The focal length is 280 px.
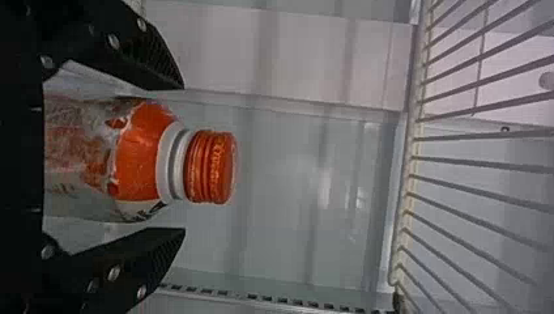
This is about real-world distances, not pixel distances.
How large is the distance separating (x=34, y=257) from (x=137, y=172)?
0.187ft

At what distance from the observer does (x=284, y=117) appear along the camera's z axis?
0.293 metres

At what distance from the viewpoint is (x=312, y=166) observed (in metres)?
0.296

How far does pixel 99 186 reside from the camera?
0.123 meters

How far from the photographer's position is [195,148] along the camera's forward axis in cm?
13.7

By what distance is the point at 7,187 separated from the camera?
0.067 meters

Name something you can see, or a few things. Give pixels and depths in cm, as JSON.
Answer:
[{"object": "orange-capped bottle", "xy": [137, 155], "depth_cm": 12.6}]

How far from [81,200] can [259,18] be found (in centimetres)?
22.0

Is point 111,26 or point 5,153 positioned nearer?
point 5,153

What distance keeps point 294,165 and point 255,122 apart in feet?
0.198

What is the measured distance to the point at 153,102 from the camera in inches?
5.65

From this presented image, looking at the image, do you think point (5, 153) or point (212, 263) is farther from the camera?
point (212, 263)

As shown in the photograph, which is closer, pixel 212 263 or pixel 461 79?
pixel 461 79

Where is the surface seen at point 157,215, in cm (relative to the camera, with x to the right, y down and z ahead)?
(-13.3, 6.4, 30.4)

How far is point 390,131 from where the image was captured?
291 millimetres

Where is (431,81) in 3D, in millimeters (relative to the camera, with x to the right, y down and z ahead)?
(125, -62, 235)

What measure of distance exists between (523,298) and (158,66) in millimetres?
397

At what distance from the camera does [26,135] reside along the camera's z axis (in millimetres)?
71
